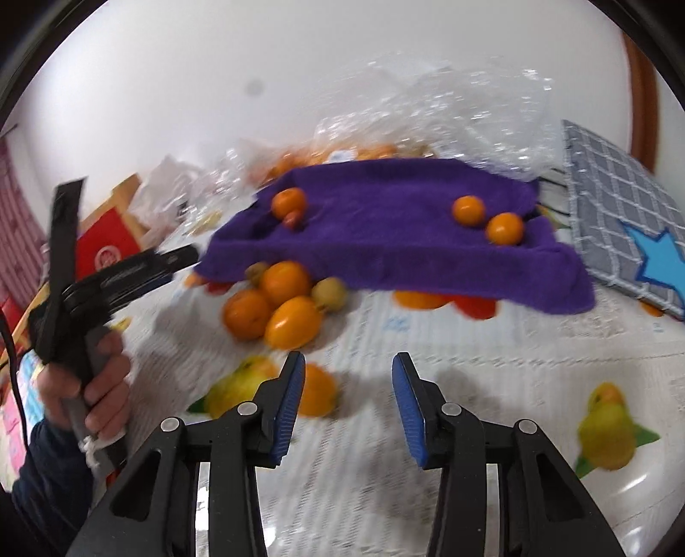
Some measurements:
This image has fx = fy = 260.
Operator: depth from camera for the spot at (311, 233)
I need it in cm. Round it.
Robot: 28 cm
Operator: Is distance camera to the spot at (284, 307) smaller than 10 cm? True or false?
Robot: False
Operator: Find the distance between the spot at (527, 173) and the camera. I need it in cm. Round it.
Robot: 23 cm
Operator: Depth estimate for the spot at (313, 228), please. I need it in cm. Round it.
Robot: 29 cm
